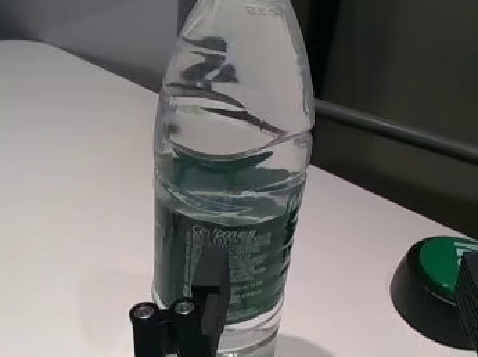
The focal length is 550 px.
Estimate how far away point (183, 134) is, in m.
0.20
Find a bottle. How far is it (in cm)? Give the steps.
Location: (236, 105)
Endpoints: (155, 136), (309, 156)
Apparent size = √((309 − 155)² + (156 − 136)²) = 155 px
Physical size ≈ 5.9 cm
Distance from the camera = focal length × physical size / apparent size = 550 × 5.9 / 155 = 20.9 cm
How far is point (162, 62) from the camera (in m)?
0.60
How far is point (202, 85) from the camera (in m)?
0.20
